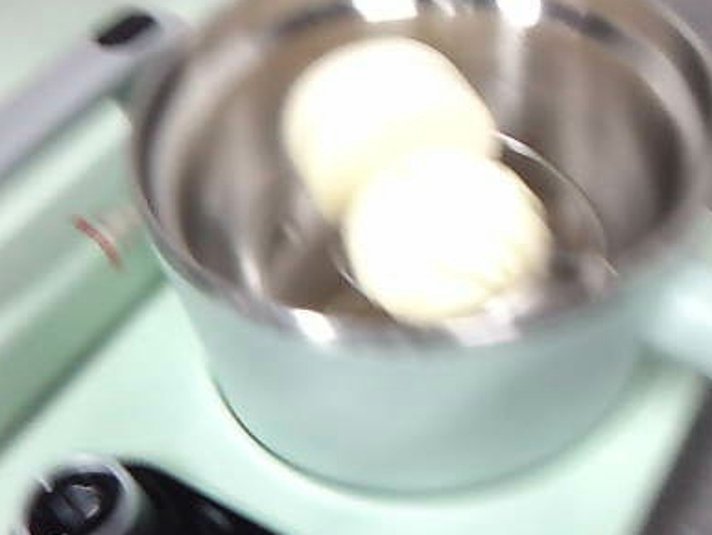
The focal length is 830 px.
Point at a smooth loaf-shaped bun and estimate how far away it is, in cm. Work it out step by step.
Location: (373, 100)
Endpoints: (288, 154), (465, 80)
Size in the image = √((465 - 288)² + (154 - 80)²) = 192 px
Physical size ≈ 5.9 cm
Depth = focal length · physical size / size in the image = 830 · 5.9 / 192 = 25.5 cm
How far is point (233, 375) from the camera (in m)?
0.231
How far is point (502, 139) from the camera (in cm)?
26.8
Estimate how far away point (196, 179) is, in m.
0.240
